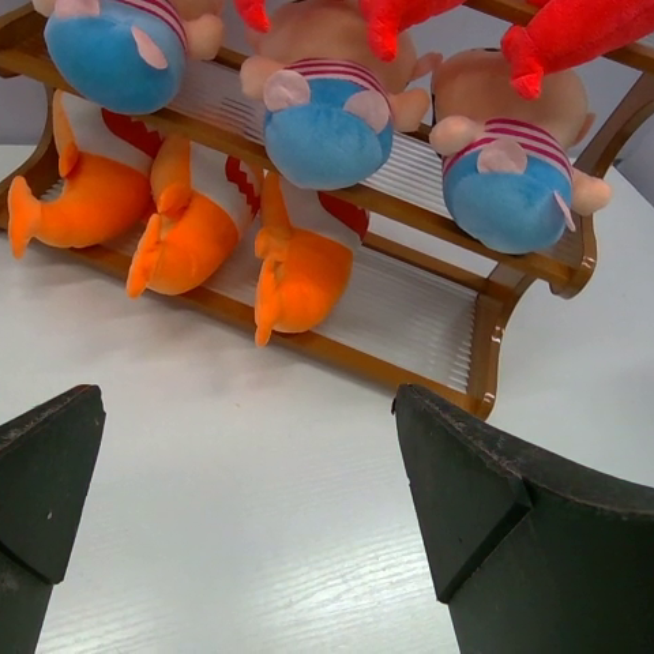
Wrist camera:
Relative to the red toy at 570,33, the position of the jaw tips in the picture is lower.
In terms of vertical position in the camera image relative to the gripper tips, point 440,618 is further down.
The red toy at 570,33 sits 277mm from the gripper's fingertips.
